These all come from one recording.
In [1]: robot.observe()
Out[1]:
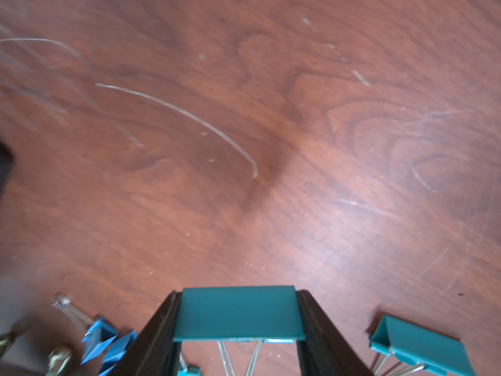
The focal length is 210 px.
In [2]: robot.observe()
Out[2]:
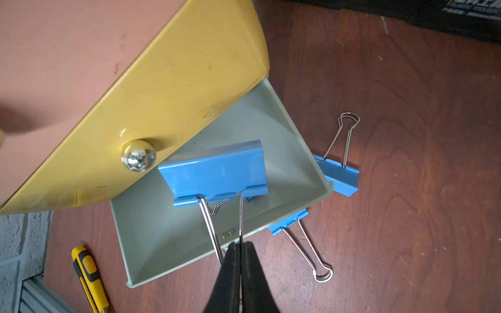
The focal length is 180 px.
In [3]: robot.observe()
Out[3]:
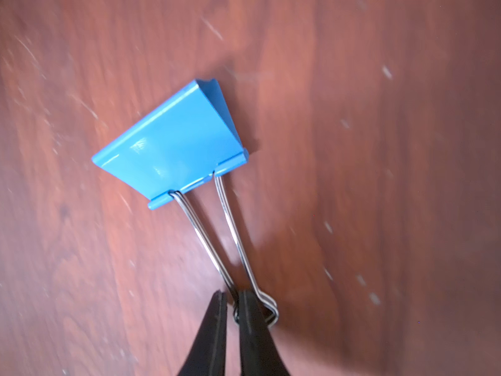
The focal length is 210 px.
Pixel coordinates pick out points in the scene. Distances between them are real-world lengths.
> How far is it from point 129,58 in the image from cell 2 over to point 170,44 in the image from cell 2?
1.7 cm.
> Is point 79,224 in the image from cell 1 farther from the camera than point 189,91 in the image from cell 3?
Yes.
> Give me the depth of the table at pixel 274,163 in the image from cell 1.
12.9 cm.
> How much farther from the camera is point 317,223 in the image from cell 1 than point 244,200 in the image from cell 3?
5.1 cm.
